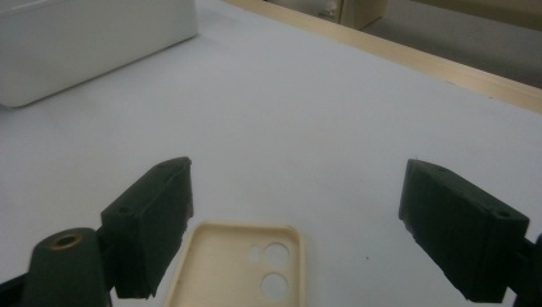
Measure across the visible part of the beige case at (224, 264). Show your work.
Physical size ≈ 8.3 cm
Opposite edges: (179, 264), (304, 264)
Size in pixels = 304 − 179 = 125 px
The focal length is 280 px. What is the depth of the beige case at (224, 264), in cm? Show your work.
Distance = focal length × physical size ÷ size in pixels = 280 × 8.3 ÷ 125 = 18.6 cm
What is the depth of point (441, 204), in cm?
7.7
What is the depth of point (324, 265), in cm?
18.5
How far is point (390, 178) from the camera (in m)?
0.232
